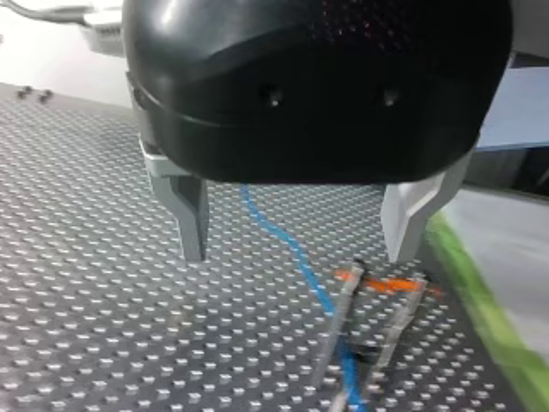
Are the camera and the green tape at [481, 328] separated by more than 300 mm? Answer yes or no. Yes
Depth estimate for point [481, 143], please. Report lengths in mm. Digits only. 788
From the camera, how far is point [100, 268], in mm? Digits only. 430
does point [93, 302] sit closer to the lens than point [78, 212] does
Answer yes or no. Yes
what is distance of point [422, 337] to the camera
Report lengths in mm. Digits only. 448
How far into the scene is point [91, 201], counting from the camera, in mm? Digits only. 526
